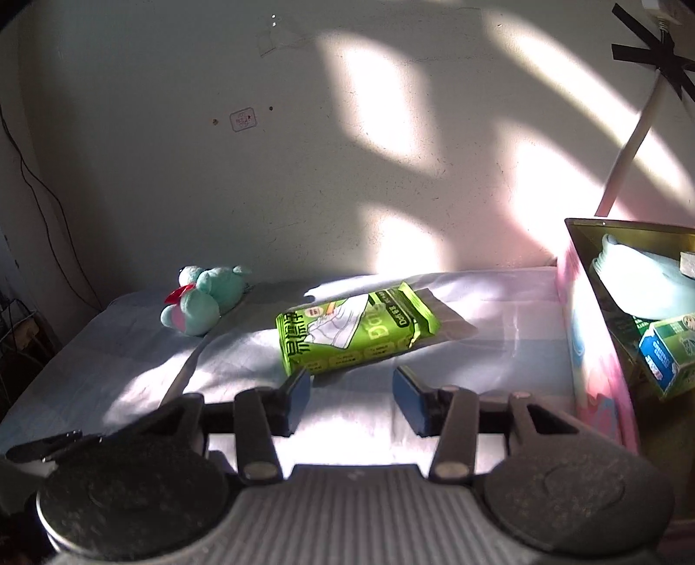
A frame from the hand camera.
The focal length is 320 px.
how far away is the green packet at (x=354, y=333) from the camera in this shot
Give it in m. 0.265 m.
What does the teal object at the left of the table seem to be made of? It seems to be made of soft, plush fabric.
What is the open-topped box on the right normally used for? It is normally used for holding or storing items.
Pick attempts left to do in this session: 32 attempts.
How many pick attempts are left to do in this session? There are 32 pick attempts left to do.
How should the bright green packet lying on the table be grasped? Gently, around its middle, without squeezing.
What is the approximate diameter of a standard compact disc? A standard compact disc is approximately 12 centimetres in diameter.
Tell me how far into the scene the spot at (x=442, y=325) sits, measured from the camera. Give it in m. 0.271 m.
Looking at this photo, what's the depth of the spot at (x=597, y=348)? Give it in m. 0.149 m.
